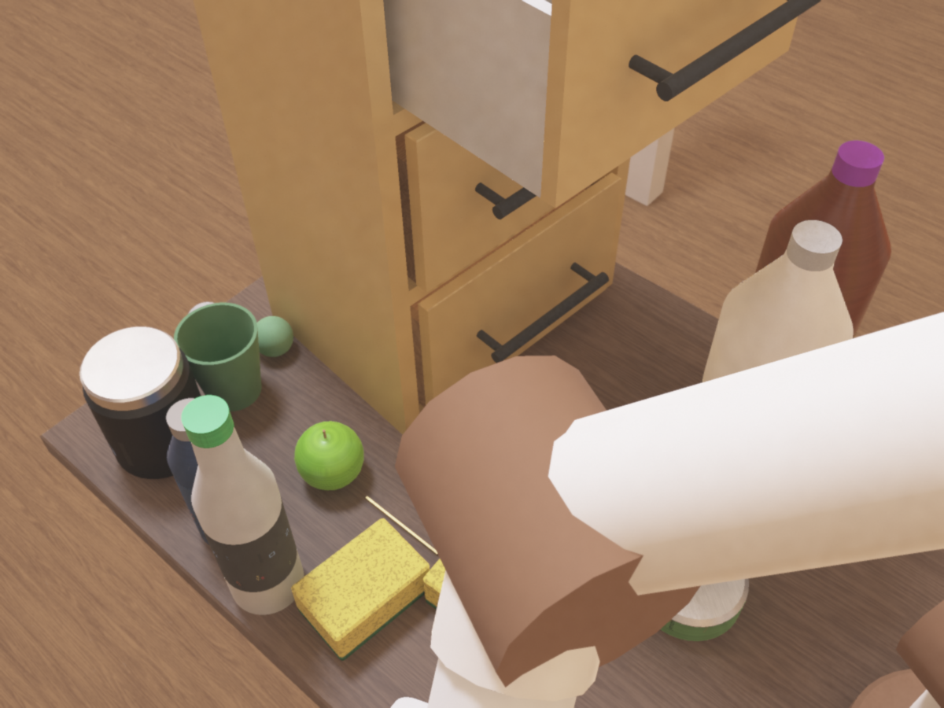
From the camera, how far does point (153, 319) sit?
2062mm

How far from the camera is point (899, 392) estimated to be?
32.1 cm

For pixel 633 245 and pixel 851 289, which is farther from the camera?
pixel 633 245

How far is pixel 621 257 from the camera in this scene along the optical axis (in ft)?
7.12

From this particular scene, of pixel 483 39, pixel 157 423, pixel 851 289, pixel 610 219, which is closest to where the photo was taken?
pixel 483 39

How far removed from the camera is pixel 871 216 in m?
0.67

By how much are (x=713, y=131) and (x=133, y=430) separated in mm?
1996

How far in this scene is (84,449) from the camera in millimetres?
878

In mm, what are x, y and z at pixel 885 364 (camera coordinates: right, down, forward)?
(142, 4, 331)

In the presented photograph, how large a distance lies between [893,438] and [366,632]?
1.691 ft

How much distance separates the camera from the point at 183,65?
2675mm

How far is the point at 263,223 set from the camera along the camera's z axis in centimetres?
85.4

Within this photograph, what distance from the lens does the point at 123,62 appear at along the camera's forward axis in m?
2.69

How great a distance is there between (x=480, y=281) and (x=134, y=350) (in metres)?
0.29

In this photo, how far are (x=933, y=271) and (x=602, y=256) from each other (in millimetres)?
1503

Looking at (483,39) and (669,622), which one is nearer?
(483,39)

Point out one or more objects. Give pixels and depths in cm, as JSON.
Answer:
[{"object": "jar", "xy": [137, 395], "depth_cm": 77.1}, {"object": "cup", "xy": [222, 342], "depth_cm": 90.8}]

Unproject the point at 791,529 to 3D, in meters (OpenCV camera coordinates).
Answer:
(0.116, 0.064, 0.348)
